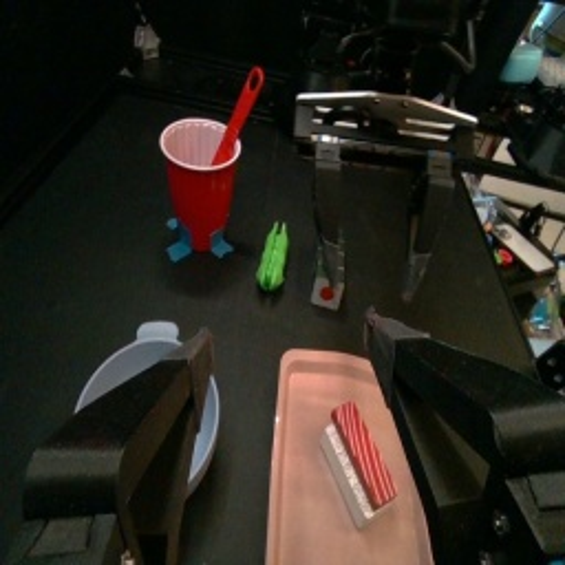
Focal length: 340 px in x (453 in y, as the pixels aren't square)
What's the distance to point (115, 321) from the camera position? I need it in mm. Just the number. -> 404
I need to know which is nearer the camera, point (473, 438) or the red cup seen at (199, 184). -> point (473, 438)
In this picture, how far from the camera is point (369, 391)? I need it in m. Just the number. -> 0.392
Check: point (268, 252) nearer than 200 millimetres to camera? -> no
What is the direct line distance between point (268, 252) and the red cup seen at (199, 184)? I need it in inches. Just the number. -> 4.5
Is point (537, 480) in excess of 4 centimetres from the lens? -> yes
